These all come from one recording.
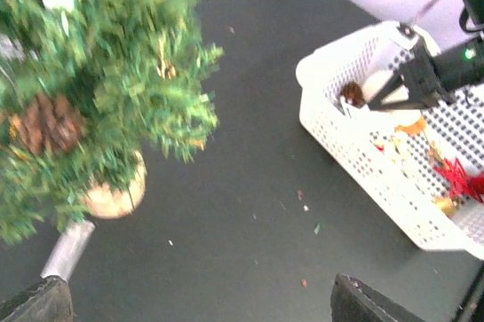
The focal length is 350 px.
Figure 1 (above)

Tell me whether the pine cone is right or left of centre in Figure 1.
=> left
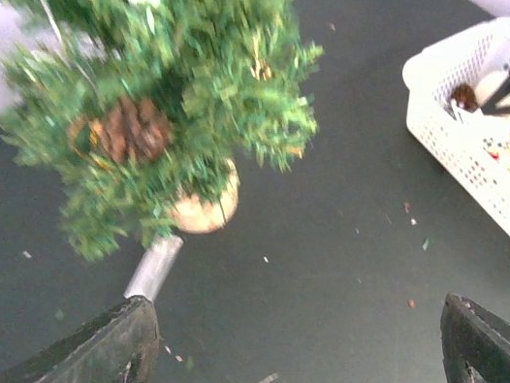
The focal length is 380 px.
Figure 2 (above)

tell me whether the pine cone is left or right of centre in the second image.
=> left
